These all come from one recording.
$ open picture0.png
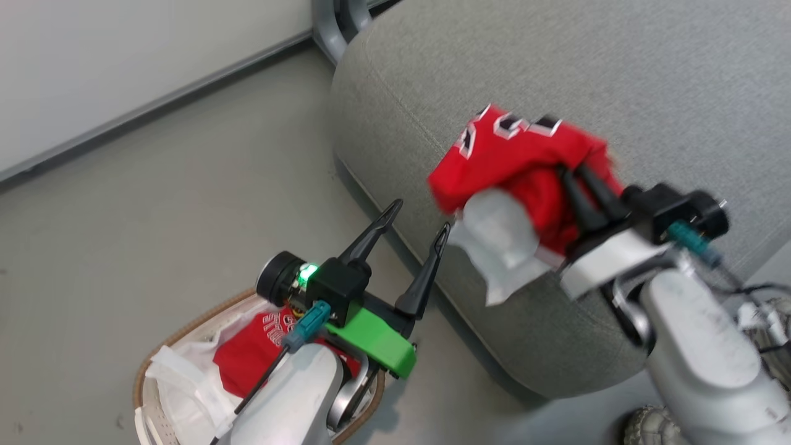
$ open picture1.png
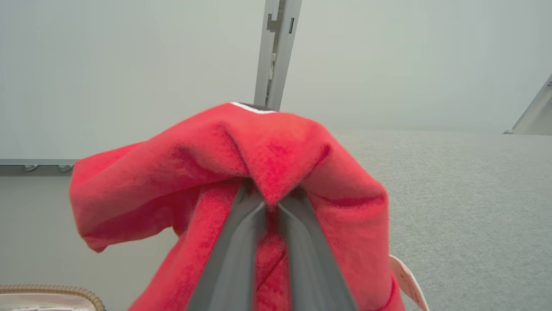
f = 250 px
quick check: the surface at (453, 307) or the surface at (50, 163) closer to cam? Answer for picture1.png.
The surface at (453, 307).
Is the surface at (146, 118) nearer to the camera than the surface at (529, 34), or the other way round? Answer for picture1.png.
The surface at (146, 118).
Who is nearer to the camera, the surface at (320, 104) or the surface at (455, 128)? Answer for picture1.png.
The surface at (320, 104).
